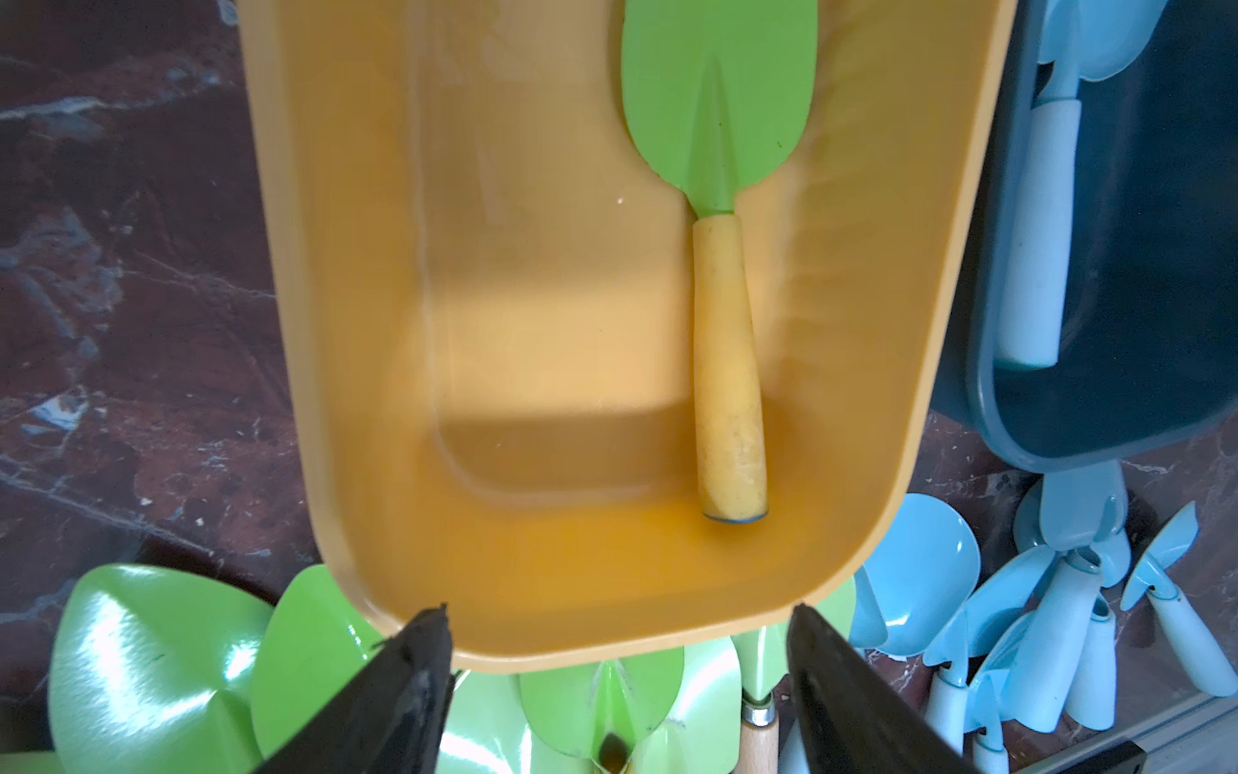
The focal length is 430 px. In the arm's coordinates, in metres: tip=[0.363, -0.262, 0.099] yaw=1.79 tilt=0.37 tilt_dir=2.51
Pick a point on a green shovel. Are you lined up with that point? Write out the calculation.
Green shovel: pixel (719, 120)
Where the gripper would land: (559, 472)
Gap right in the image ≈ 0.058 m
Gap up in the image ≈ 0.120 m
Image right, in the arm's axes = (cos(yaw), sin(yaw)) = (cos(1.79), sin(1.79)) = (-0.217, 0.976)
Image up, in the arm's axes = (-sin(yaw), cos(yaw)) = (-0.976, -0.217)
Move = gap right × image right + gap up × image up = 0.058 × (-0.217, 0.976) + 0.120 × (-0.976, -0.217) = (-0.130, 0.031) m
Target = tip + move = (0.363, -0.262) + (-0.130, 0.031) = (0.233, -0.231) m
Length of the move = √((-0.130)² + 0.031²) = 0.134 m
Lined up (within 0.02 m)? 0.134 ≥ 0.02, so no
